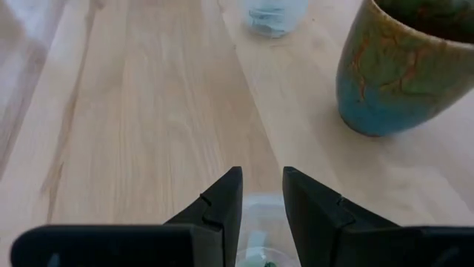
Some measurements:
Tell me how much farther the gripper must advance to line up with the brown-green mug.
(A) 14.2 centimeters (B) 30.5 centimeters (C) 65.3 centimeters (D) 6.7 centimeters
(D)
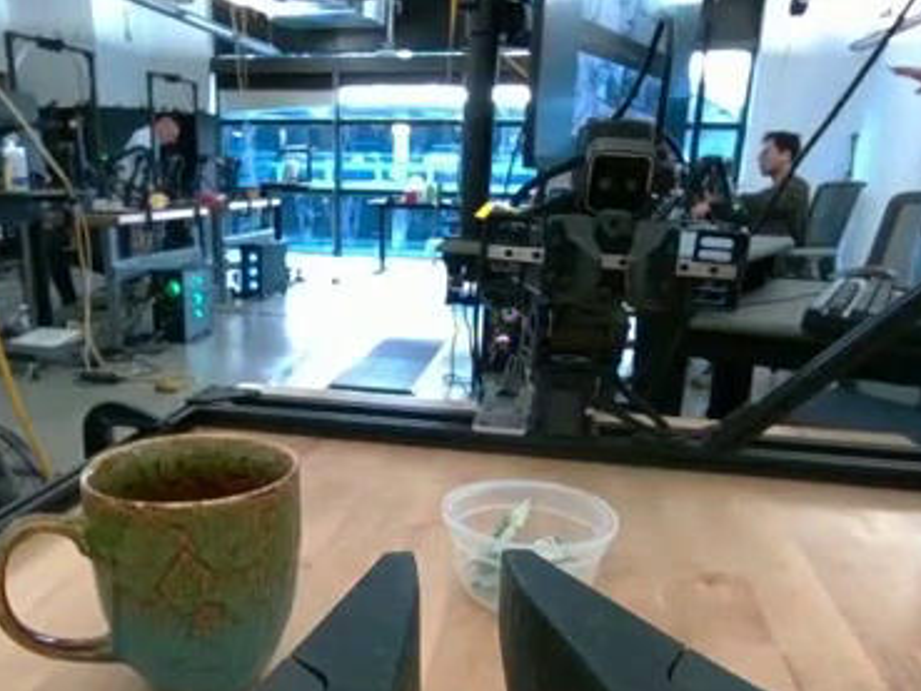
Tell me how much farther the gripper must advance to line up with the cup.
(A) 5.5 centimeters (B) 2.8 centimeters (C) 10.8 centimeters (D) 21.2 centimeters
(D)
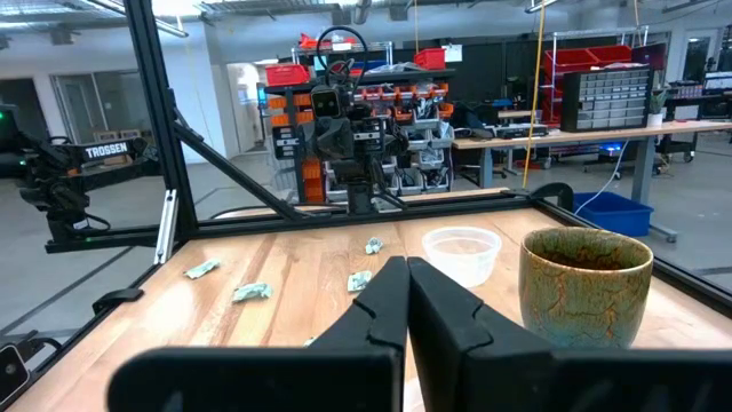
Tell me how much farther the gripper must advance to line up with the brown-green mug.
(A) 64.3 centimeters (B) 24.4 centimeters (C) 15.1 centimeters (D) 39.6 centimeters
(C)
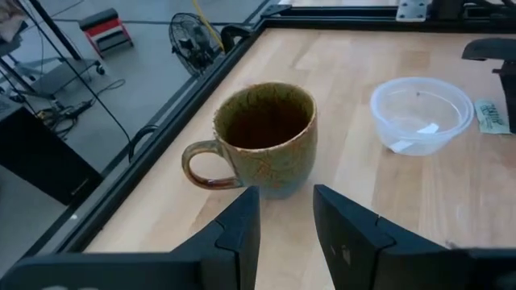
Tell me how much farther the gripper must advance to line up with the pale green packet.
(A) 13.3 centimeters (B) 22.5 centimeters
(B)
